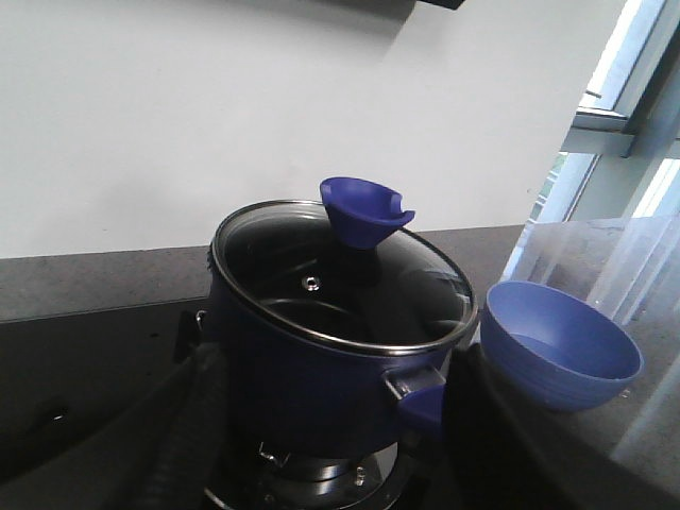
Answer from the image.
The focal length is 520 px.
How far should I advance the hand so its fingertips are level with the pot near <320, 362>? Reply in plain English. The gripper's remaining advance to be level with the pot near <320, 362> is 12.6 cm.
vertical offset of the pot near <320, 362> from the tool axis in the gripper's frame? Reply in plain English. The up/down offset of the pot near <320, 362> from the tool axis, in the gripper's own frame, is 8.1 cm down.
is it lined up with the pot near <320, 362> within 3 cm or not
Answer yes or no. No
